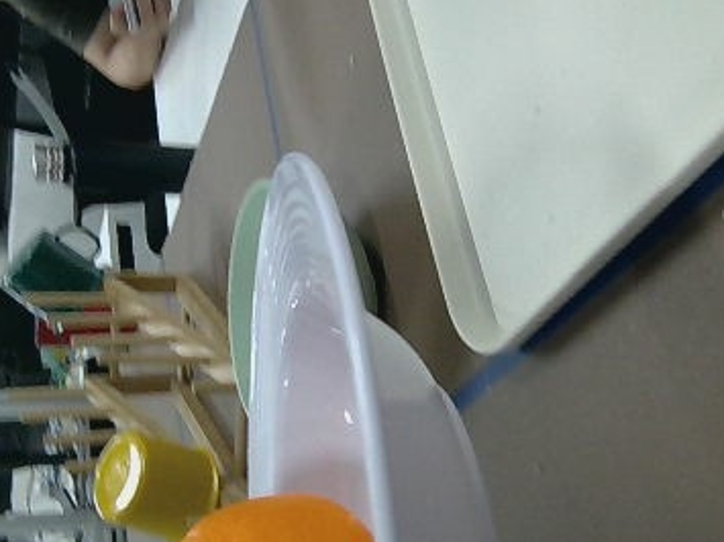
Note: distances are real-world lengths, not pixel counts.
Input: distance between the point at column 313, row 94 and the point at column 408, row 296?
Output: 0.187 metres
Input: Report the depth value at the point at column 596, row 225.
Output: 0.333 metres
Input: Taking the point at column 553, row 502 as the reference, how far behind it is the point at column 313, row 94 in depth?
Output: 0.243 metres
